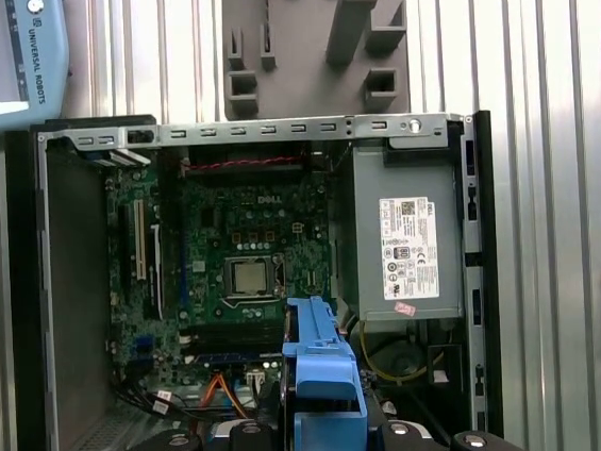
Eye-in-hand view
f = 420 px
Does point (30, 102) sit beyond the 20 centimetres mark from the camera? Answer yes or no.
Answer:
Yes.
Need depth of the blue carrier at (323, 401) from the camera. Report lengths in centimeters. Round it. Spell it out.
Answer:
Thirteen centimetres.
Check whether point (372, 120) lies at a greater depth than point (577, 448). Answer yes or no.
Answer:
No.
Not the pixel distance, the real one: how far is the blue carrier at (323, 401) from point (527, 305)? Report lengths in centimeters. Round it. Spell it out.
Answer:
Forty-four centimetres.
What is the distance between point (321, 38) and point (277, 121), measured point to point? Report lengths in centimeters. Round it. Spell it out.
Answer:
Twenty-two centimetres.
